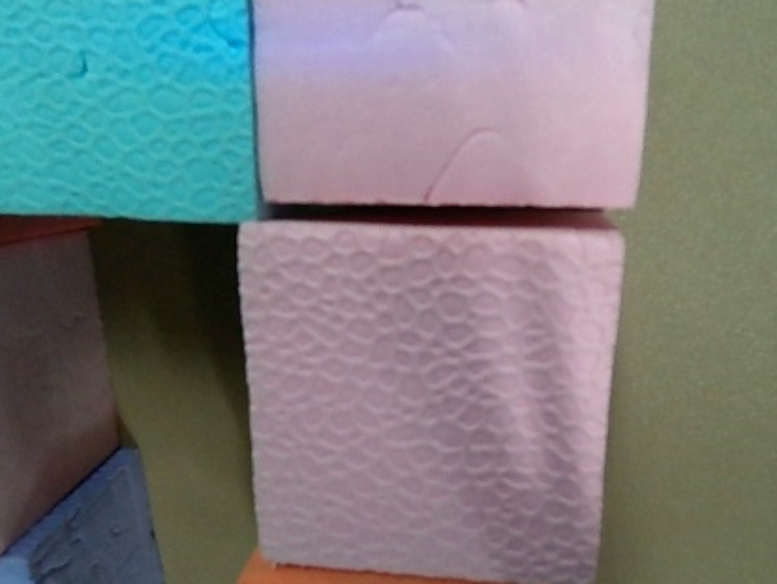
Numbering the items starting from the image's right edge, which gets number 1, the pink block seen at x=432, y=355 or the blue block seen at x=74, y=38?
The pink block
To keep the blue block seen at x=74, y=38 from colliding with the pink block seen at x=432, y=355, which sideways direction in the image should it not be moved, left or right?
Right
